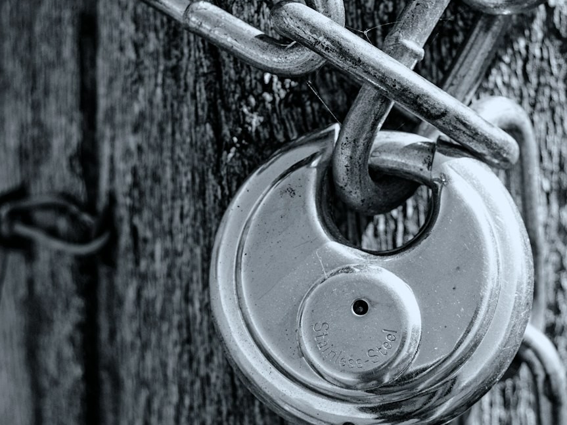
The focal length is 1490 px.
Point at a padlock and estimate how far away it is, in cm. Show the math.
Position in the image: (370, 301)
Edge pixels: (211, 298), (530, 289)
Size in pixels = √((530 - 211)² + (298 - 289)²) = 319 px
Physical size ≈ 7.0 cm
Depth = focal length · physical size / size in pixels = 1490 · 7.0 / 319 = 32.7 cm
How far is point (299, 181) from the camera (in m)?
0.333
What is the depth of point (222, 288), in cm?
33.4
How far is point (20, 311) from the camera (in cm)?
42.5
